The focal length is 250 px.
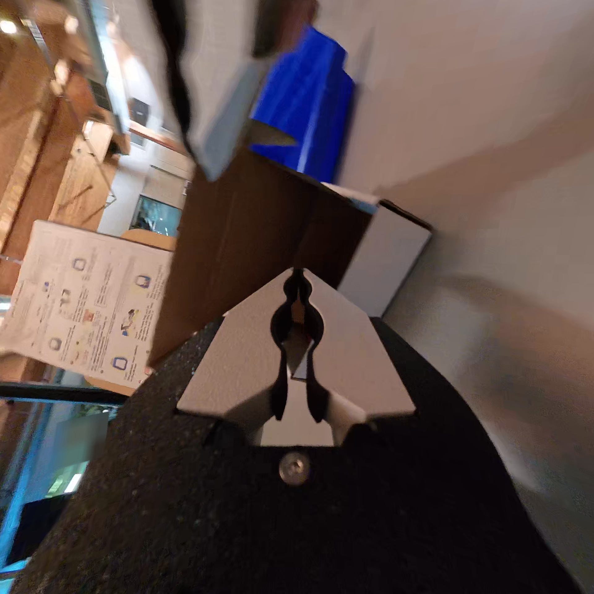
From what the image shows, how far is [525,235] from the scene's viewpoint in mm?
133

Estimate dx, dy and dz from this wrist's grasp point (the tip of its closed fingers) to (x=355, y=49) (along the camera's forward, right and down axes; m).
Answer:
(0.231, 0.091, -0.367)

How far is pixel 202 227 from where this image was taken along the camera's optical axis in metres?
0.14

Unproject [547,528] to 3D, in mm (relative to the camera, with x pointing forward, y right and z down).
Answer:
(102, 102, 95)

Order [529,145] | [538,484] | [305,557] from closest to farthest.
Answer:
[305,557], [538,484], [529,145]

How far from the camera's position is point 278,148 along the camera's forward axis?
1.666 feet

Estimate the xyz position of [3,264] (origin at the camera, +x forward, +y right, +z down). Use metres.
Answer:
(3.941, -4.645, -0.511)

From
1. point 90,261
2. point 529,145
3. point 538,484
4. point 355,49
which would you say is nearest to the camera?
point 538,484

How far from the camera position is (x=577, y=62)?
129mm

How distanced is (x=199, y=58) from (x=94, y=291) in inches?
23.68

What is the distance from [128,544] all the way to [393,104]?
0.36 metres

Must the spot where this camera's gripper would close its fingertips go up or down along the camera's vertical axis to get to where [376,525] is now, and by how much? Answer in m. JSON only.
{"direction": "down", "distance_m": 0.054}

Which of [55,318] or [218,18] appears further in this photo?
[55,318]

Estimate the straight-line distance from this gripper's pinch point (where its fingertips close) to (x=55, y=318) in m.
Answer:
0.65

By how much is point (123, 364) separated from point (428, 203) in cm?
60.1

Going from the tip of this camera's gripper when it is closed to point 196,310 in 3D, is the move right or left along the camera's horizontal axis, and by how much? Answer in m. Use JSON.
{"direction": "left", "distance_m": 0.070}

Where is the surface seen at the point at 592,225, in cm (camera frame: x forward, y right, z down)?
(11.1, 13.2, -3.2)

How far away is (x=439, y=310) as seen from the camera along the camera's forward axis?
0.17 m

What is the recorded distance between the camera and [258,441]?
0.35m

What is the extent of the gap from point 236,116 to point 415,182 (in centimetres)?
17.1

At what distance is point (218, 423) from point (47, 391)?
0.97 metres

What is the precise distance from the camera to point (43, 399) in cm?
70.0

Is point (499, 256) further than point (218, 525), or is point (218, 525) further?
point (499, 256)

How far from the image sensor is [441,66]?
215 mm

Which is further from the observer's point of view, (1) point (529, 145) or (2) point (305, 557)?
(1) point (529, 145)

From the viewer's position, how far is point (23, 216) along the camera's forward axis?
4099mm

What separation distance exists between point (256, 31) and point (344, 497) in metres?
0.12
